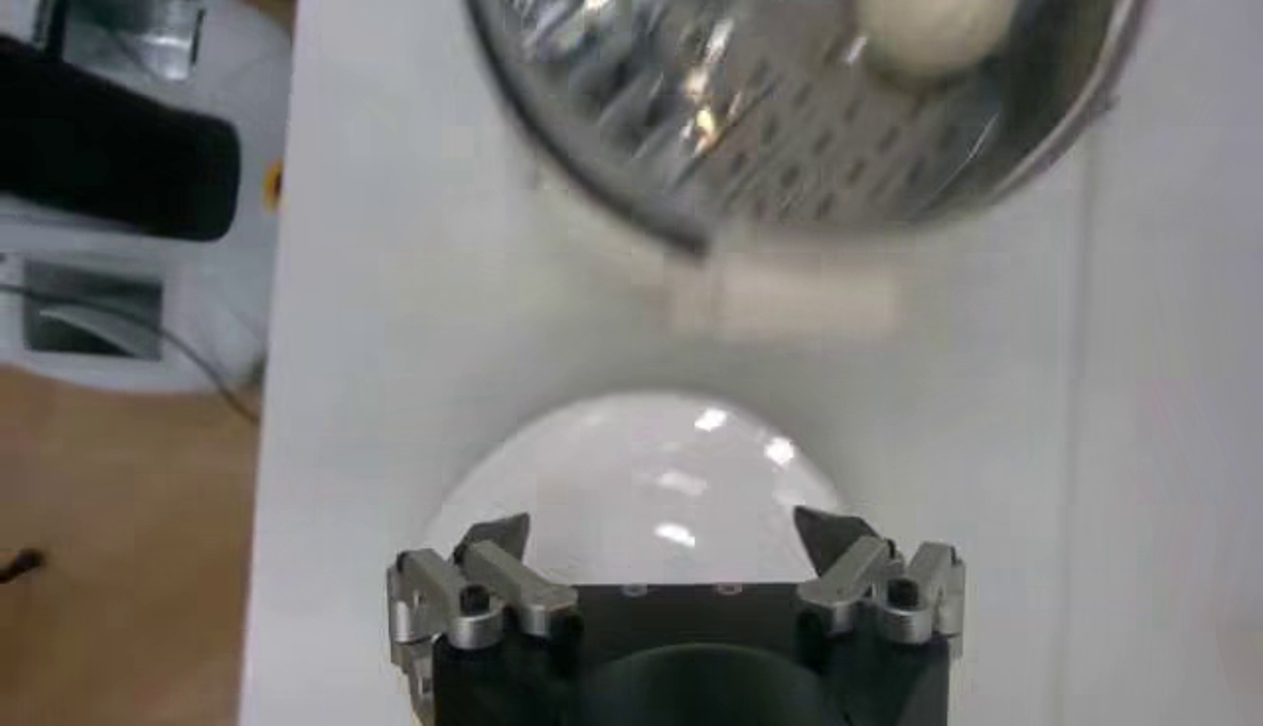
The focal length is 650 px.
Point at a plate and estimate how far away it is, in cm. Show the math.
Pixel: (632, 476)
Endpoints: (456, 488), (831, 488)
Apparent size = 831 - 456 = 375 px
True size ≈ 24.8 cm
Depth = focal length · true size / apparent size = 650 · 24.8 / 375 = 43.0 cm
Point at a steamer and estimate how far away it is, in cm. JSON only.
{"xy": [790, 139], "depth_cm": 32.0}
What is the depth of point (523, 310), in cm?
44.0
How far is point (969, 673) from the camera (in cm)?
48.3
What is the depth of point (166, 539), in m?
1.112
